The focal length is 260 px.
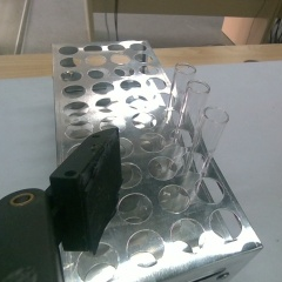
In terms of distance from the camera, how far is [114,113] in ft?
0.668

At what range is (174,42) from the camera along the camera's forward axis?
1.924m

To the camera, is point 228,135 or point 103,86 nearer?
point 103,86

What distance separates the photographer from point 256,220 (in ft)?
0.723

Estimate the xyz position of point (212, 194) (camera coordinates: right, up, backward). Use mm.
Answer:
(44, -33, -153)

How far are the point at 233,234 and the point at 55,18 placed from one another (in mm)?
2379

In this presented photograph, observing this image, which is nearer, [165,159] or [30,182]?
[165,159]

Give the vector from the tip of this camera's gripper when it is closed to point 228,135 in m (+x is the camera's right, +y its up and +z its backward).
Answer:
(0.079, 0.008, -0.187)

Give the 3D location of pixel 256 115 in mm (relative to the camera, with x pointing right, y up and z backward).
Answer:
(155, 34, -324)

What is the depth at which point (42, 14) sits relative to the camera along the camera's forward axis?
7.170 feet

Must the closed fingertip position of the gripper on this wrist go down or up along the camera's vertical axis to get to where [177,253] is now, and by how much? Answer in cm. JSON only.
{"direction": "down", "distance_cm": 5.6}

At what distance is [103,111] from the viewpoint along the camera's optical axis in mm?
205

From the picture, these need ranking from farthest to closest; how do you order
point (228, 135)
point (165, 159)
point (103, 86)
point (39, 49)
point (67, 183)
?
1. point (39, 49)
2. point (228, 135)
3. point (103, 86)
4. point (165, 159)
5. point (67, 183)

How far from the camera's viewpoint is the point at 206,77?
1.253 feet

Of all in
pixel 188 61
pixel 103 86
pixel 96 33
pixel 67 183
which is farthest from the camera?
pixel 96 33

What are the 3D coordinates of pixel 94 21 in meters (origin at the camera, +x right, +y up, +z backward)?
(-0.269, 0.713, -1.574)

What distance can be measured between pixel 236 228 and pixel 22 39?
2051 millimetres

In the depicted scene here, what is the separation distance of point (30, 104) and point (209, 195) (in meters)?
0.252

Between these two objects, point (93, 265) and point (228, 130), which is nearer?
point (93, 265)

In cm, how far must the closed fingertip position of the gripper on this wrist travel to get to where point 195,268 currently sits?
6.4

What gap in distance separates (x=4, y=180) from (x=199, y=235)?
0.189 meters

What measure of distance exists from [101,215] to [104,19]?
1.617 meters

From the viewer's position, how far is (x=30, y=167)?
0.846ft

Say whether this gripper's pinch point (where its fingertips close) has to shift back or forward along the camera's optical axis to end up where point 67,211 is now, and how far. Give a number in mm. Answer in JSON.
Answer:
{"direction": "back", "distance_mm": 38}

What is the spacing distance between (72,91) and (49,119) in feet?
0.315

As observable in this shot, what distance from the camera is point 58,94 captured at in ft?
0.717

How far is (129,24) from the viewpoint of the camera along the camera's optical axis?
211.0 centimetres
